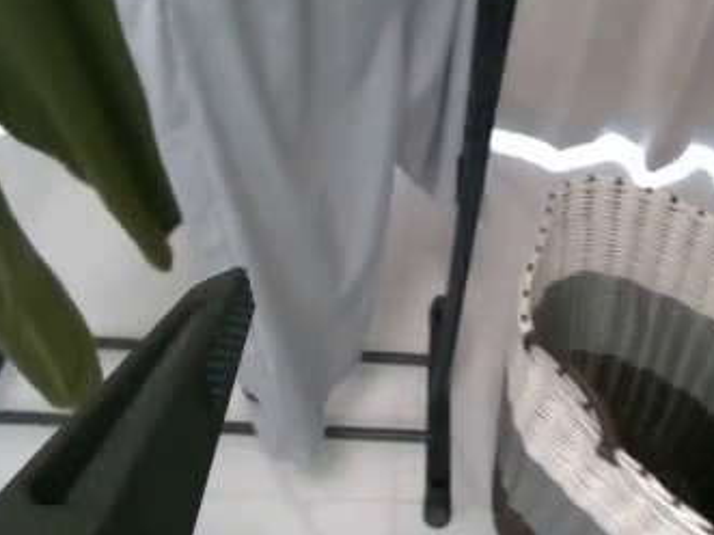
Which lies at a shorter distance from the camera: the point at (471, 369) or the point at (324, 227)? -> It's the point at (324, 227).
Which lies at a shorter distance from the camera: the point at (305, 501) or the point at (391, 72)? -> It's the point at (391, 72).
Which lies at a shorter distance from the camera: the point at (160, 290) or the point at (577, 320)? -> It's the point at (577, 320).
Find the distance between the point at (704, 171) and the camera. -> About 1507 mm from the camera.
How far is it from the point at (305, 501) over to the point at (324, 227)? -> My estimate is 488 mm.
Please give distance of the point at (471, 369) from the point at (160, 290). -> Just about 563 mm.
